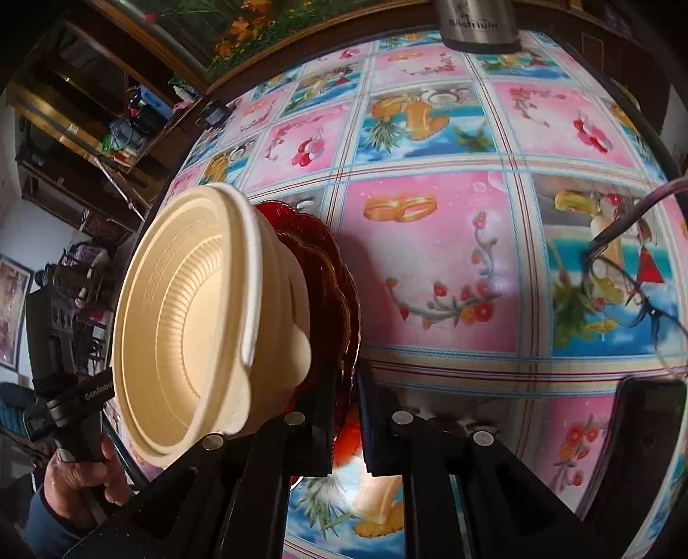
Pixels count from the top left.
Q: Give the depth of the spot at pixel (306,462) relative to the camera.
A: Close to 64 millimetres.
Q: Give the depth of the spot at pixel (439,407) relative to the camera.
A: Close to 129 millimetres.
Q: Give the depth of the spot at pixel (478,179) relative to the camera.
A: Close to 158 millimetres.
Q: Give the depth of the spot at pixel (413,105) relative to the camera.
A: Close to 211 millimetres.
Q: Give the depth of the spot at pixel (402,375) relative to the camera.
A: Close to 144 millimetres.
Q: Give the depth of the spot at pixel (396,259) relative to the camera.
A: Close to 168 millimetres.
